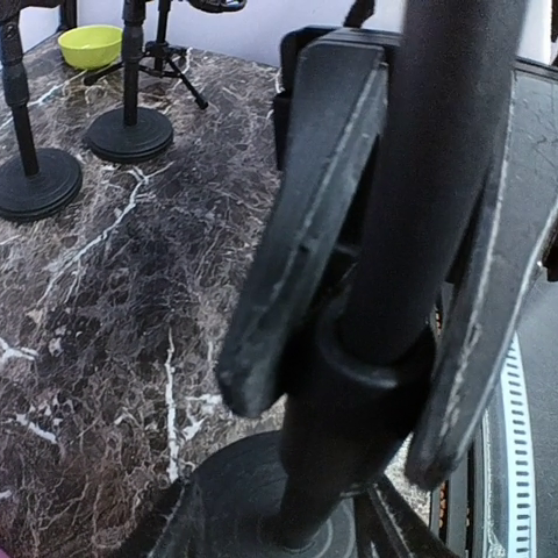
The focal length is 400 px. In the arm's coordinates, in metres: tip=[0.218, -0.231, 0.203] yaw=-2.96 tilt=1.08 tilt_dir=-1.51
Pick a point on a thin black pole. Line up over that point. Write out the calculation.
Thin black pole: at (449, 98)
Going straight down, the gripper lands at: (280, 492)
Offset right in the picture: about -0.004 m
Offset up in the picture: about 0.020 m
Picture right, in the arm's axes = (cos(yaw), sin(yaw)) = (cos(-2.96), sin(-2.96)) = (-0.984, -0.181)
Picture up, in the arm's axes = (-sin(yaw), cos(yaw)) = (0.181, -0.984)
Move = offset right * picture right + offset up * picture up = -0.004 * (-0.984, -0.181) + 0.020 * (0.181, -0.984) = (0.008, -0.019) m
Target = tip + move = (0.218, -0.231) + (0.008, -0.019) = (0.226, -0.250) m
Distance to move = sqrt(0.008^2 + (-0.019)^2) = 0.021 m
Lined up to begin with (within 0.02 m)? 0.021 >= 0.02, so no
